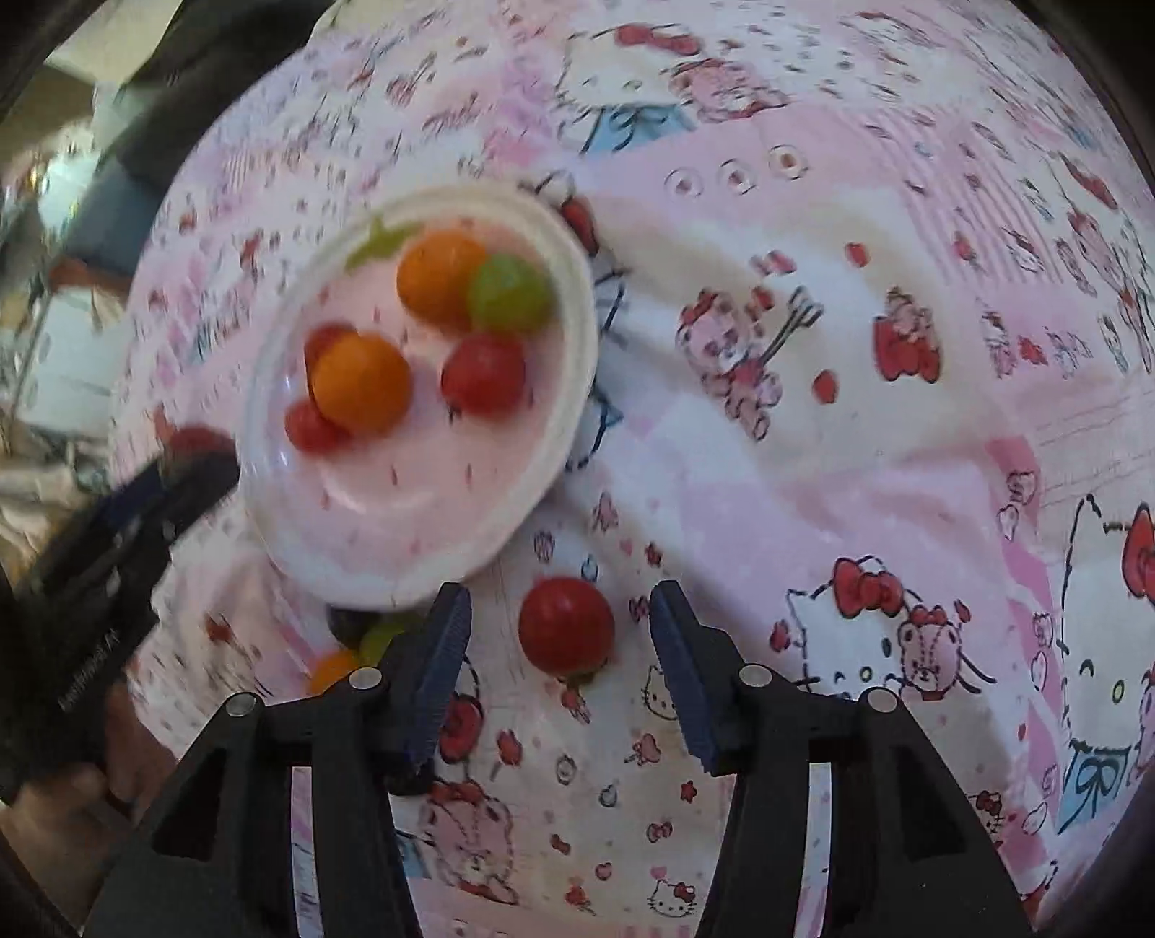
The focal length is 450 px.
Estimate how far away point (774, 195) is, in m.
0.125
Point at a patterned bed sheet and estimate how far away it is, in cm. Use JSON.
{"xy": [831, 448], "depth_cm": 12.1}
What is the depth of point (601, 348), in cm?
15.7
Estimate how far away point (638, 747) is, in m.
0.127
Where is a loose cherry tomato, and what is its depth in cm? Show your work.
Location: (565, 625)
Endpoints: (517, 624), (614, 634)
Apparent span = √((614 - 517)² + (634 - 624)²) = 98 px
Physical span ≈ 3.0 cm
Depth = focal length × physical span / apparent span = 450 × 3.0 / 98 = 13.8 cm
